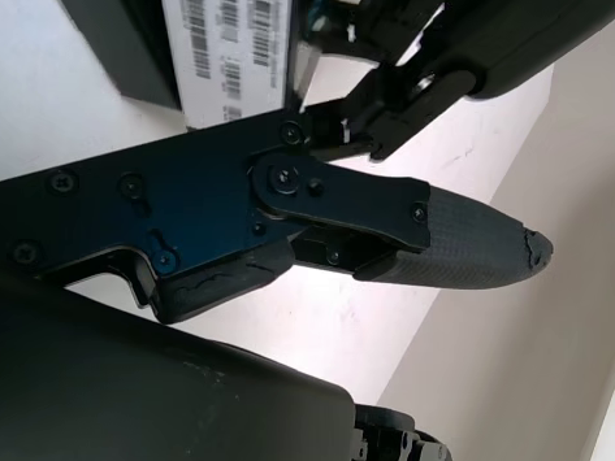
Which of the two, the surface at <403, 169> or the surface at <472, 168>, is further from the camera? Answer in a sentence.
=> The surface at <472, 168> is more distant.
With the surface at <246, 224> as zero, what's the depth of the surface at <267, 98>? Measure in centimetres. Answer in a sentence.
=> The gap is 10.0 cm.
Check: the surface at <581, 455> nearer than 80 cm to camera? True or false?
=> True.
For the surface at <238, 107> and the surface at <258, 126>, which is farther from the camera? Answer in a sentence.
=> It's the surface at <238, 107>.
